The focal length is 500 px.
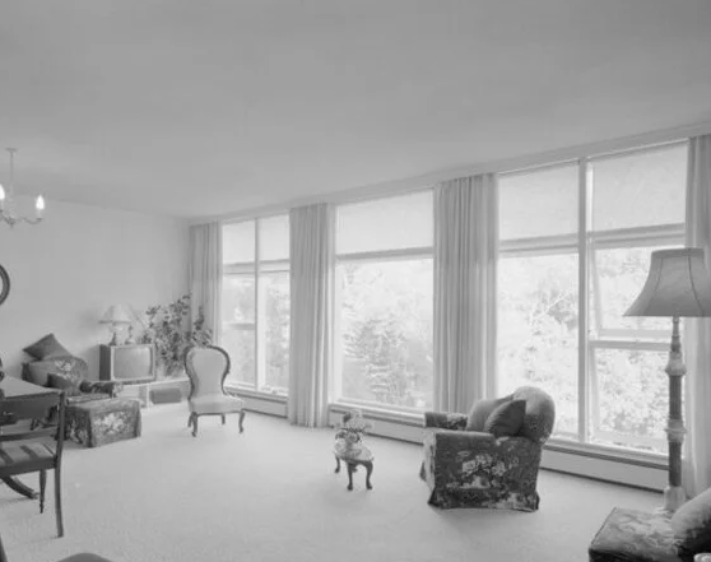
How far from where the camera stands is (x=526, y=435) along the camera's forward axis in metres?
3.49

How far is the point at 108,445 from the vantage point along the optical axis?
16.0ft

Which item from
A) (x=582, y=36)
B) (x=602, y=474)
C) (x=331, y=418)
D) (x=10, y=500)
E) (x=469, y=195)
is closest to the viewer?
(x=582, y=36)

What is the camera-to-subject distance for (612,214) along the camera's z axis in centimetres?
432

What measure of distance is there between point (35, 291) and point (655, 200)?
676 cm

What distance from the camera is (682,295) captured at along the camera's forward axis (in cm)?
281

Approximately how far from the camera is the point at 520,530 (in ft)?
10.1

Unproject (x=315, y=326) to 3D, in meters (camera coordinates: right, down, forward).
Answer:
(-0.50, 0.58, 6.07)

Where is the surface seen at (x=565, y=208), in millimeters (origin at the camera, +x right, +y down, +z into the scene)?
(1844, -625, 4549)

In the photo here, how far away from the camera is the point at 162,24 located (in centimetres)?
243

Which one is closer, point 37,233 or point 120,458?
point 120,458

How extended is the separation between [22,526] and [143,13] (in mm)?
3035

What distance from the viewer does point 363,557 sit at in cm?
265

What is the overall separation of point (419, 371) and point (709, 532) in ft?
11.5

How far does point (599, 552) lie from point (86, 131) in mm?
4286

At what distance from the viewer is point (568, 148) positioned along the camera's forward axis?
441 cm

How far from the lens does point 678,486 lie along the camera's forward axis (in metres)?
2.95

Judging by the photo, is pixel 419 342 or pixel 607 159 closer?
pixel 607 159

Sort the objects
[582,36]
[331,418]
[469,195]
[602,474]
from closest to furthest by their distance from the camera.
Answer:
1. [582,36]
2. [602,474]
3. [469,195]
4. [331,418]

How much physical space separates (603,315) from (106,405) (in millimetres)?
4830

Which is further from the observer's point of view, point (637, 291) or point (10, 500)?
point (637, 291)

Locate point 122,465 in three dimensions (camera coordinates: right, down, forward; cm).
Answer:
(-206, 164, 421)

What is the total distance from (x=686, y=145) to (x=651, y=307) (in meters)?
1.88
